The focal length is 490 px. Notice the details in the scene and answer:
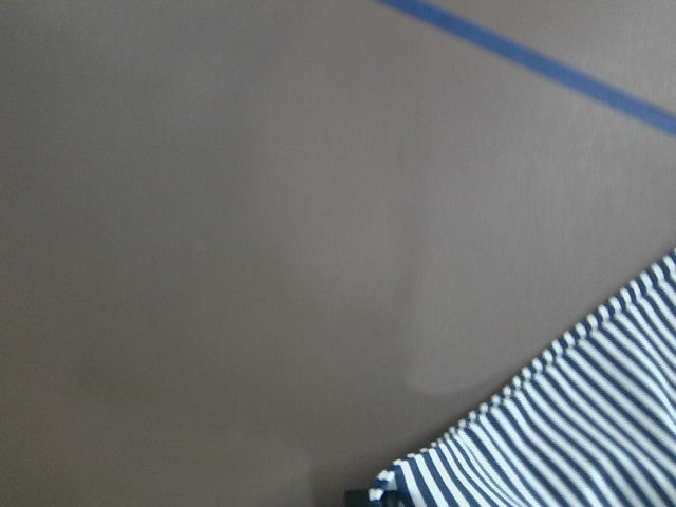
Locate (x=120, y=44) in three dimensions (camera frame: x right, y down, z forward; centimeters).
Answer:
(-10.2, -9.9, 22.9)

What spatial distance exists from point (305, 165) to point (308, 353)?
0.084 m

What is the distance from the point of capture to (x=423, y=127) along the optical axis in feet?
0.761

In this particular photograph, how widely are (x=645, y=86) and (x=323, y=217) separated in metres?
0.177

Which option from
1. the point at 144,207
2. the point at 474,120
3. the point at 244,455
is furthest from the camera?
the point at 474,120

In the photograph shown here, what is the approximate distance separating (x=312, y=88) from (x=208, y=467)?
0.171m

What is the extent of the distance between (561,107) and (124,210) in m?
0.209

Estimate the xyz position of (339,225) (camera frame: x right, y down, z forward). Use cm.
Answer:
(0.0, -1.4, 21.8)

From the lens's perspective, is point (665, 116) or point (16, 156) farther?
point (665, 116)

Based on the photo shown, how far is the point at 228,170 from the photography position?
220mm

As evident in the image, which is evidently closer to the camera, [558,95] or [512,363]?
[512,363]

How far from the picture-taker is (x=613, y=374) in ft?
0.685

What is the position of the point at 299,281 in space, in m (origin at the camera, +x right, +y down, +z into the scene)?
(-0.017, 0.011, 0.210)

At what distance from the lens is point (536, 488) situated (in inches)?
7.68

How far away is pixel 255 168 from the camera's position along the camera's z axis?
221 mm

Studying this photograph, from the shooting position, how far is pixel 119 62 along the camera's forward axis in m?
0.227

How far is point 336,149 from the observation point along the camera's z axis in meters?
0.226

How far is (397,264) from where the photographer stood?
8.47 inches

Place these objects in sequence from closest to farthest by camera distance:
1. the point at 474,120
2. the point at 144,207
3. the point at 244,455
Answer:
1. the point at 244,455
2. the point at 144,207
3. the point at 474,120

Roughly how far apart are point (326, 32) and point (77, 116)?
122 millimetres

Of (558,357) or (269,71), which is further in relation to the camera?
(269,71)

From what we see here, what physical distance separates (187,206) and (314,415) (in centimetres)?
10.4

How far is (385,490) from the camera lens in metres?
0.185
